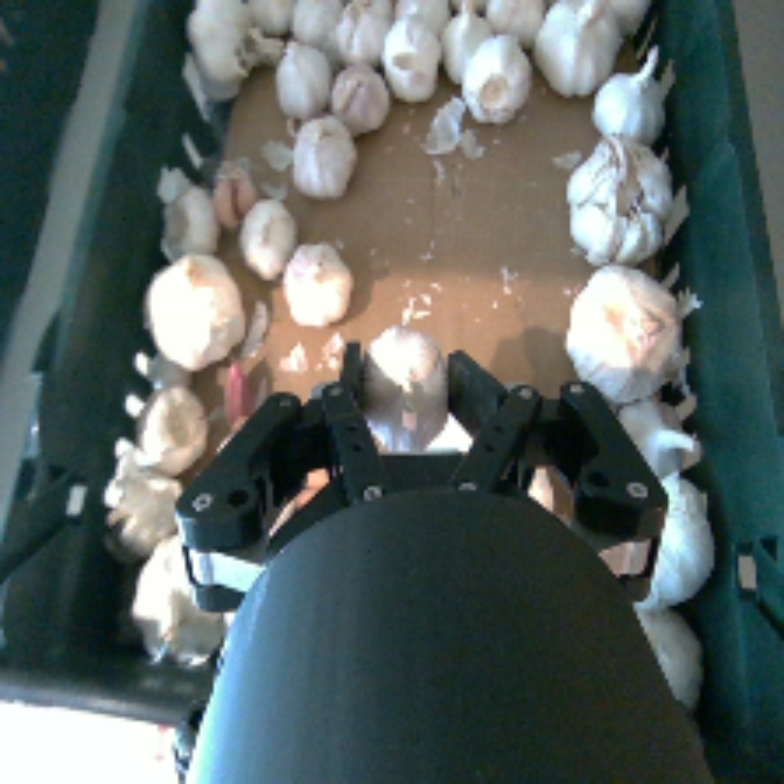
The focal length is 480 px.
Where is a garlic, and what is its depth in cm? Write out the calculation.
Pixel: (316, 285)
Edges: (285, 287), (351, 287)
Size in pixels = 351 − 285 = 66 px
Actual size ≈ 3.9 cm
Depth = focal length × actual size ÷ size in pixels = 480 × 3.9 ÷ 66 = 28.4 cm
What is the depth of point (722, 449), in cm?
23.3
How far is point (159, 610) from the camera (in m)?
0.24
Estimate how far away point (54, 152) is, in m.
0.50
